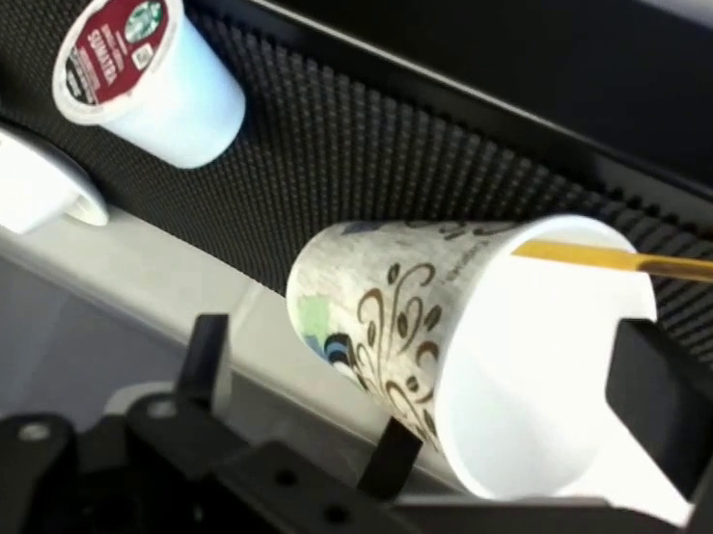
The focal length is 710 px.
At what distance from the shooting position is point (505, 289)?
239 mm

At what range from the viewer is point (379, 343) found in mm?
225

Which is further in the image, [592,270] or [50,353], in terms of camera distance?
[50,353]

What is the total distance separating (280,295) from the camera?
0.499 meters

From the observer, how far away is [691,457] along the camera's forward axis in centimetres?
13.6

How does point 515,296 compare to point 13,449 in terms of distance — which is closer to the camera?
point 13,449

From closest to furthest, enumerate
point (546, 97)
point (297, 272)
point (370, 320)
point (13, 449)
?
point (13, 449)
point (546, 97)
point (370, 320)
point (297, 272)

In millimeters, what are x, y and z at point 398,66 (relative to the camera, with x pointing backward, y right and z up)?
(-205, 12, 58)

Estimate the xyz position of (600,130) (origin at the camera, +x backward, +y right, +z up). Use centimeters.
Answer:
(-20.1, 6.6, 3.7)

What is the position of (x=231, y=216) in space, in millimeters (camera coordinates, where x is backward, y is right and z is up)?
(-397, -72, 29)

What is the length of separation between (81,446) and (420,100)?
145 millimetres

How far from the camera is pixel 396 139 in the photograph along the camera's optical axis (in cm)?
23.7

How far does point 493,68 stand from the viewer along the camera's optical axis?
0.671 ft

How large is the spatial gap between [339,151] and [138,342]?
0.978 feet

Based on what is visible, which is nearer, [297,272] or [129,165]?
[297,272]

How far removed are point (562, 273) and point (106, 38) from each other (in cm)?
16.3

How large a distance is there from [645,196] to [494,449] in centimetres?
9.0

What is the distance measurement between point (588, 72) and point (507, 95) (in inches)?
0.93

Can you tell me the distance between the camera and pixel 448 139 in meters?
0.223

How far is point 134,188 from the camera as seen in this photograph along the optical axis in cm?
44.8

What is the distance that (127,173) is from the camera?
0.423 meters

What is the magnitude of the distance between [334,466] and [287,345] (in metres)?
0.089

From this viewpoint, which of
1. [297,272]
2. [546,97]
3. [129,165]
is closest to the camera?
[546,97]
